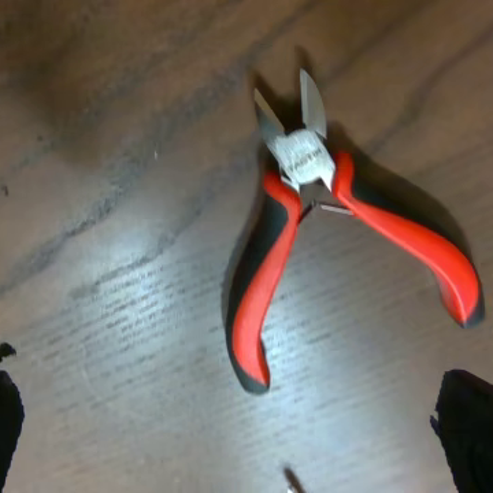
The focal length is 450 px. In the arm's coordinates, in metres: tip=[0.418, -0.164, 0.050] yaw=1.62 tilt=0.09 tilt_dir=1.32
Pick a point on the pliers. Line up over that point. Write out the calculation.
Pliers: at (308, 166)
Spot straight below the gripper: (210, 272)
Gap right in the image ≈ 0.027 m
Gap up in the image ≈ 0.039 m
Image right, in the arm's axes = (cos(yaw), sin(yaw)) = (cos(1.62), sin(1.62)) = (-0.049, 0.999)
Image up, in the arm's axes = (-sin(yaw), cos(yaw)) = (-0.999, -0.049)
Move = gap right × image right + gap up × image up = 0.027 × (-0.049, 0.999) + 0.039 × (-0.999, -0.049) = (-0.040, 0.025) m
Target = tip + move = (0.418, -0.164) + (-0.040, 0.025) = (0.378, -0.139) m
Distance to move = √((-0.040)² + 0.025²) = 0.047 m
Lined up already (within 0.02 m)? 0.047 ≥ 0.02, so no
